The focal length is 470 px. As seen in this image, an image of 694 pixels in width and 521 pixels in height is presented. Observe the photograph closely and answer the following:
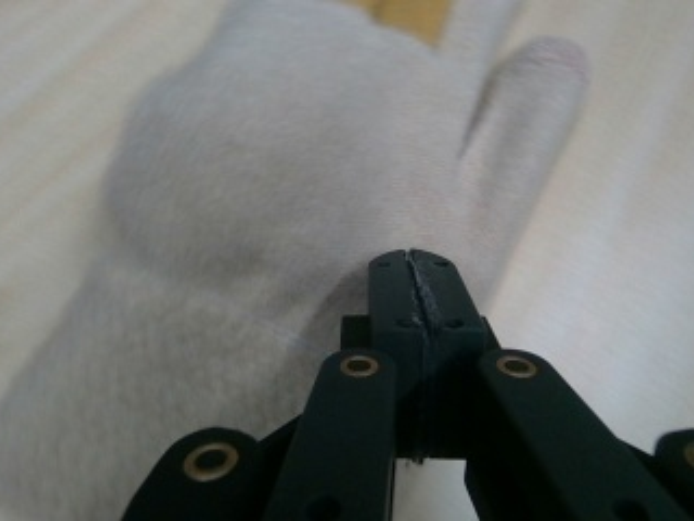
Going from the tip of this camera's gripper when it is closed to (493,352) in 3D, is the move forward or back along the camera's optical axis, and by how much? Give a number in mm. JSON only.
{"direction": "back", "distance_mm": 39}

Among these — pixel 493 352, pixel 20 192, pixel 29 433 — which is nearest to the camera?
pixel 493 352

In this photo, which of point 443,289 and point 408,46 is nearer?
point 443,289

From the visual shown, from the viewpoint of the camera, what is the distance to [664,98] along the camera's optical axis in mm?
144

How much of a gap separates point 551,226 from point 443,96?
1.83 inches

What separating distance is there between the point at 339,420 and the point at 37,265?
0.309 feet

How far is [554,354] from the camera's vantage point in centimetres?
11.6

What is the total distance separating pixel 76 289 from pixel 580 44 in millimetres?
164

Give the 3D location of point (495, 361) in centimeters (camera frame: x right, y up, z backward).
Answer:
(2.3, -1.6, -7.2)

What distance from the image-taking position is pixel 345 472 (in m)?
0.052

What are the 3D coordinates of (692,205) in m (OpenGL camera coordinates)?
(0.101, 0.016, -0.132)

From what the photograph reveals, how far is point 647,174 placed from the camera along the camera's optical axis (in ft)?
0.441

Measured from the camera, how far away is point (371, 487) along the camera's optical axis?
0.050m

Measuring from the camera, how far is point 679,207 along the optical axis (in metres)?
0.132

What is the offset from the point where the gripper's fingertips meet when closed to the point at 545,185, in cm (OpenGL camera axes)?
(4.2, 2.9, -1.8)

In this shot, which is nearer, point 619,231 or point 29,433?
point 29,433

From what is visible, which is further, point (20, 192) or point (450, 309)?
point (20, 192)

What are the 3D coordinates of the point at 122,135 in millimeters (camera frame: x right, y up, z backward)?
(-60, 33, -128)

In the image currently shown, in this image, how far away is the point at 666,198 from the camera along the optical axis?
0.132 meters

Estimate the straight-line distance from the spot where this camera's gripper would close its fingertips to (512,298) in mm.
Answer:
30

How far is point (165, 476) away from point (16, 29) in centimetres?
14.1

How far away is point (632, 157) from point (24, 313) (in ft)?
0.549

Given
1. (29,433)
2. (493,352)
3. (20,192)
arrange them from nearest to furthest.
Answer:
(493,352) → (29,433) → (20,192)

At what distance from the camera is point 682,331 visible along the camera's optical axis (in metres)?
0.120

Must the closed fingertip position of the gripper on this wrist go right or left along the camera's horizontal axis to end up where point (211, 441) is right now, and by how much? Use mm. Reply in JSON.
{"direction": "left", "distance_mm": 32}

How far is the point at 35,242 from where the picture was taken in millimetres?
117

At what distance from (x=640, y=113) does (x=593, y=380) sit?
85 millimetres
